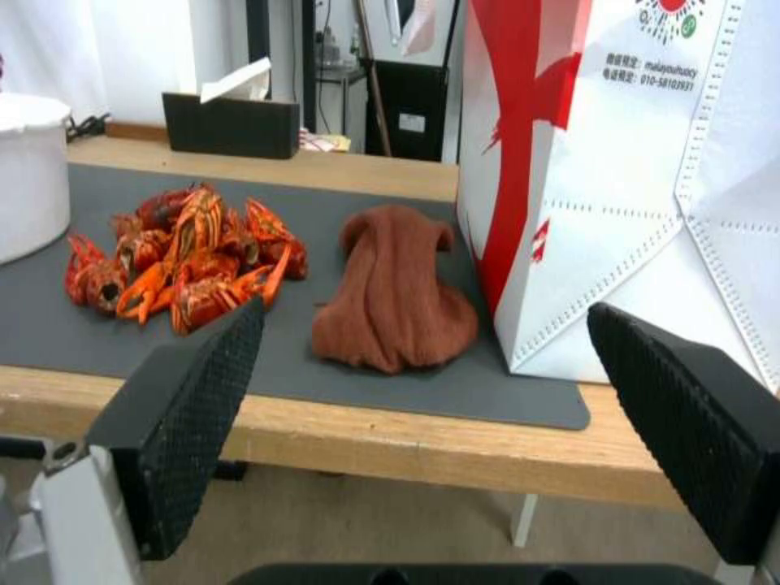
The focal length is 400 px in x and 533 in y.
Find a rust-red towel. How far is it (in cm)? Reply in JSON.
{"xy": [395, 293], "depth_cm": 28.8}
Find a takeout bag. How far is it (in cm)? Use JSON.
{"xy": [618, 179], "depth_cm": 24.7}
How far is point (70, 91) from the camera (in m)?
0.838
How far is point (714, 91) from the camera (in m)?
0.235
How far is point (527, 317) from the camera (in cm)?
27.5
